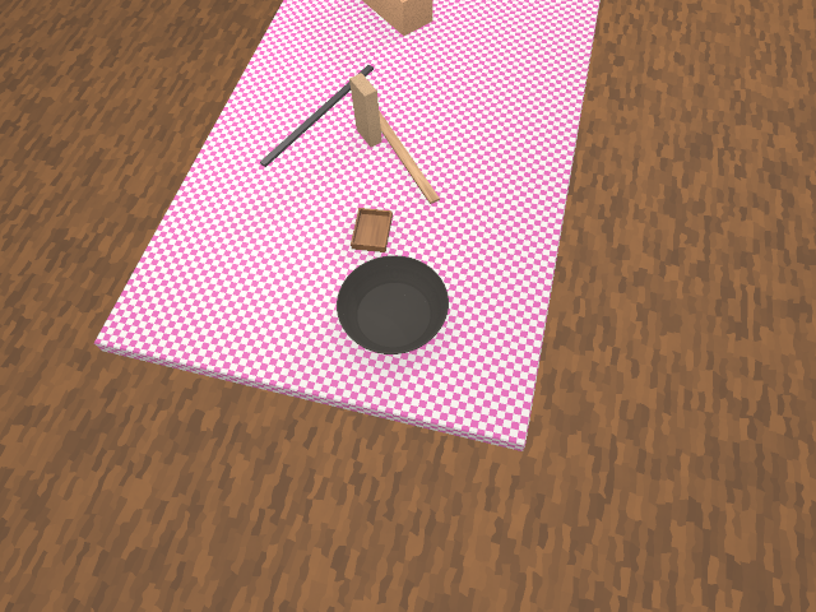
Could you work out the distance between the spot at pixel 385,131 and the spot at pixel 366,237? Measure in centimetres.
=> 22.3
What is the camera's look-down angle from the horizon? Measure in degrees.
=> 61
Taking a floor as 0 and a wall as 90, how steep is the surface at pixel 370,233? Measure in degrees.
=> 0
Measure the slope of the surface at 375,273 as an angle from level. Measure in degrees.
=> 53
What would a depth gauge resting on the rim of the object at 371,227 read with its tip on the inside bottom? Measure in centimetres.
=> 1.2
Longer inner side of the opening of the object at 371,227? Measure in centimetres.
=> 6.5
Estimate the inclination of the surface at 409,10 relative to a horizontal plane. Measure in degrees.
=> 90
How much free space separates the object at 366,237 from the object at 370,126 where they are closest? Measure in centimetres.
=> 14.0
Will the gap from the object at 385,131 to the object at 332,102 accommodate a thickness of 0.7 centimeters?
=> yes
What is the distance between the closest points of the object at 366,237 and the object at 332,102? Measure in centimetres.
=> 19.1
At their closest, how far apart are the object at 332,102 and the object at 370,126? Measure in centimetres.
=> 7.2
